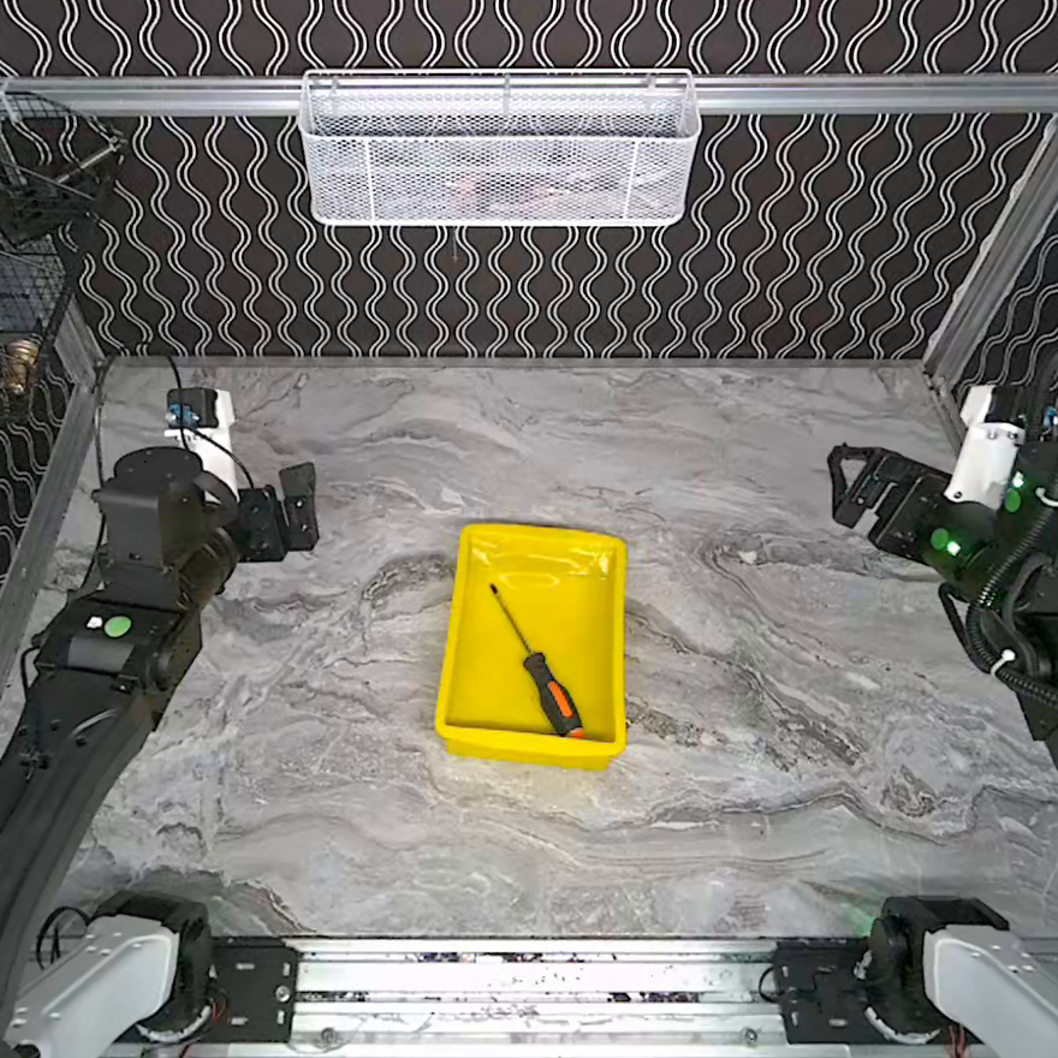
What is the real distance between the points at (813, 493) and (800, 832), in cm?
41.3
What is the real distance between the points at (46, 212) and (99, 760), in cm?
60.5
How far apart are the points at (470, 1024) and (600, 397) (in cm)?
73.7
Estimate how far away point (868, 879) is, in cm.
82.2
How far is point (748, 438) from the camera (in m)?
1.175
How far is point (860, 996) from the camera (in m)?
0.754
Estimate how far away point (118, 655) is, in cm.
54.0
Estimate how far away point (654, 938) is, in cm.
79.1
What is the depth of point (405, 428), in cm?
115.7
